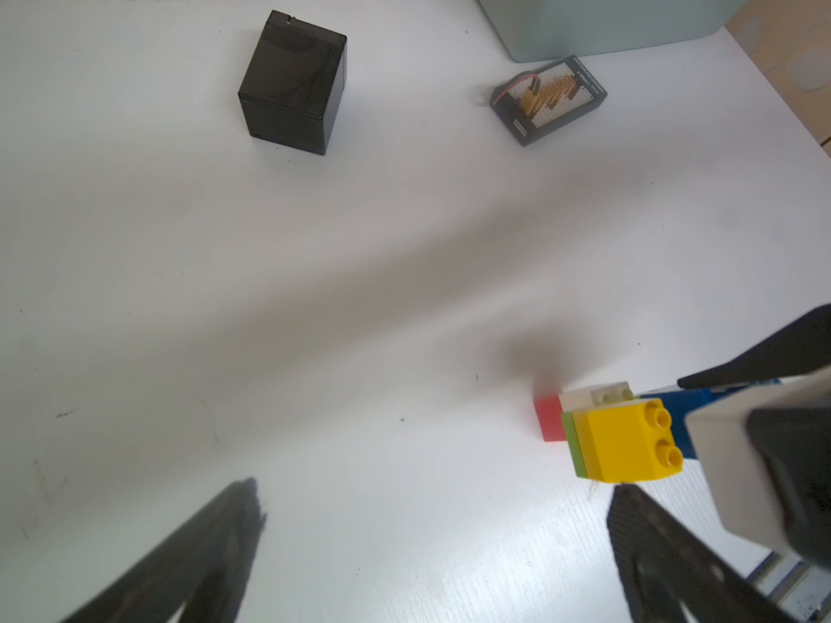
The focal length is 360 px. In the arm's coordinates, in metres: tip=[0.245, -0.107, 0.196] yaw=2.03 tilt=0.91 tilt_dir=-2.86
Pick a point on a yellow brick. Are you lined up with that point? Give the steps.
Yellow brick: pixel (626, 441)
Going straight down, the gripper lands at: (377, 480)
Offset right in the image ≈ 0.106 m
Offset up in the image ≈ 0.018 m
Image right, in the arm's axes = (cos(yaw), sin(yaw)) = (cos(2.03), sin(2.03)) = (-0.443, 0.896)
Image up, in the arm's axes = (-sin(yaw), cos(yaw)) = (-0.896, -0.443)
Move = offset right * image right + offset up * image up = 0.106 * (-0.443, 0.896) + 0.018 * (-0.896, -0.443) = (-0.063, 0.087) m
Goal = tip + move = (0.245, -0.107) + (-0.063, 0.087) = (0.182, -0.020) m
Distance to move = sqrt((-0.063)^2 + 0.087^2) = 0.107 m
Lined up (within 0.02 m)? 0.107 >= 0.02, so no
